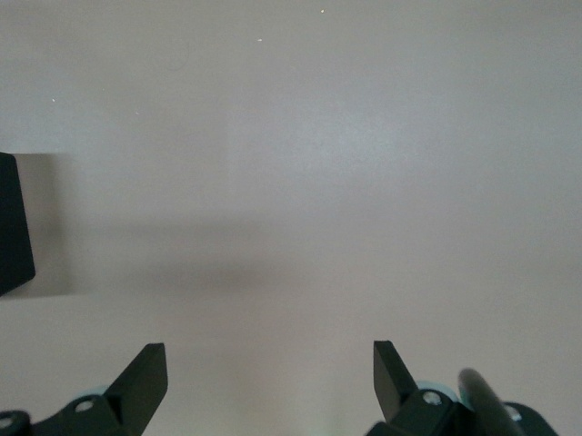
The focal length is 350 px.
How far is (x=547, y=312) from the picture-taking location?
2.146 feet

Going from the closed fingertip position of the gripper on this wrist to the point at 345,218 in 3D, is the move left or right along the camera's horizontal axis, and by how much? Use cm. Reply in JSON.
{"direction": "right", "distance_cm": 10.3}

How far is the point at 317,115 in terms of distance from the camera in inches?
23.73

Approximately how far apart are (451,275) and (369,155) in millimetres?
267

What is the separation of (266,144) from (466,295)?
0.46 meters

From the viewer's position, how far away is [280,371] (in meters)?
0.66

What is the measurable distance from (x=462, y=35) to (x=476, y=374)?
58.7cm

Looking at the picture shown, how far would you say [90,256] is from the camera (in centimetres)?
62.7

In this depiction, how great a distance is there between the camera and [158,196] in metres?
0.62

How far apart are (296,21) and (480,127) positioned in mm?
364

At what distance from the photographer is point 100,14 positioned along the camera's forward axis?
576 millimetres

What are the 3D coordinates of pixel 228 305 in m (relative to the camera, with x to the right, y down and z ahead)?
(-0.118, 0.158, 0.642)

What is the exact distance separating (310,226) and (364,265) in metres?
0.12

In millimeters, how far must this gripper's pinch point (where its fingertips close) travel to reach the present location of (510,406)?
98

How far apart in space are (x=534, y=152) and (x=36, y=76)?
86.6 cm

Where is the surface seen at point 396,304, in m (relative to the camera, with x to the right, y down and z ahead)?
(0.191, 0.158, 0.648)

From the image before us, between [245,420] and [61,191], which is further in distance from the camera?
[245,420]

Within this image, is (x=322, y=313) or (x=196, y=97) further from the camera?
(x=322, y=313)

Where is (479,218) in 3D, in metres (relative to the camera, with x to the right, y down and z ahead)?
(0.335, -0.002, 0.630)

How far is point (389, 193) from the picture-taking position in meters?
0.62

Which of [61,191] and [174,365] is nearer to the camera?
[61,191]

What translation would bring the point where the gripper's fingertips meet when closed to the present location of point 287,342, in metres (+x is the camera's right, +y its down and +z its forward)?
(0.001, 0.170, 0.490)

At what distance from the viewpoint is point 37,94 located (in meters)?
0.59

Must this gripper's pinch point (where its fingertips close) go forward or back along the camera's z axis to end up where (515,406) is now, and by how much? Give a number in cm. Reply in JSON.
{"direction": "back", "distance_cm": 6.5}

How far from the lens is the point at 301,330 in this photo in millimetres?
651
